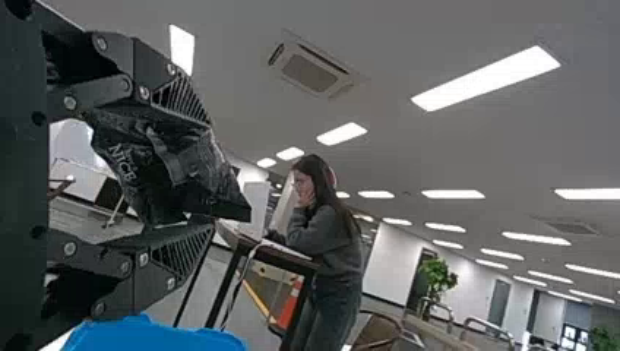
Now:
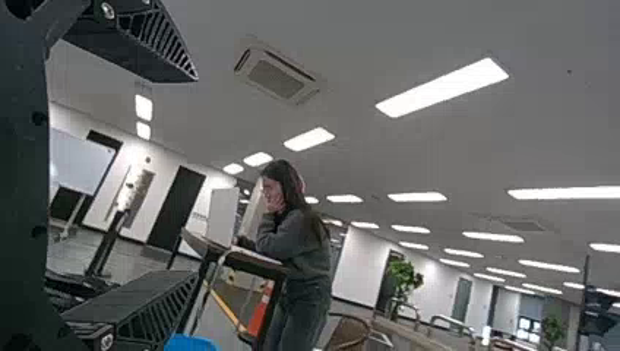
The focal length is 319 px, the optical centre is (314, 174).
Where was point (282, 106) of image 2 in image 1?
[315, 100]
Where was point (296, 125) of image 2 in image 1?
[327, 119]
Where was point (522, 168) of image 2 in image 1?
[572, 166]
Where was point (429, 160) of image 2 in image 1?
[467, 156]
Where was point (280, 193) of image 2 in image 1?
[311, 188]
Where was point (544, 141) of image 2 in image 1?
[600, 136]
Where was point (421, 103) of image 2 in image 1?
[460, 96]
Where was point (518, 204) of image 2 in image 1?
[567, 204]
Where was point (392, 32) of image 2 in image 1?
[430, 22]
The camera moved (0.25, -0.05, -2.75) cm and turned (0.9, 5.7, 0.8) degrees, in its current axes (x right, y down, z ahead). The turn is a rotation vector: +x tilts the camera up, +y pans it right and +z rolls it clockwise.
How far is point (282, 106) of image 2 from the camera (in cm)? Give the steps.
Match in image 1: (315, 100)
Lens distortion: small
Without the rotation = (315, 100) rotated by (-0.9, -5.7, -0.8) degrees = (282, 105)
Shift in y = 105 - 106 = -1 px, too small to triangulate
Depth by eye ≈ 402.3 cm
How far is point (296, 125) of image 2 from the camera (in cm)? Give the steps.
Match in image 1: (327, 119)
Lens distortion: small
Without the rotation = (327, 119) rotated by (-0.9, -5.7, -0.8) degrees = (295, 124)
Shift in x = 295 - 296 = -1 px, too small to triangulate
Depth by eye ≈ 447.4 cm
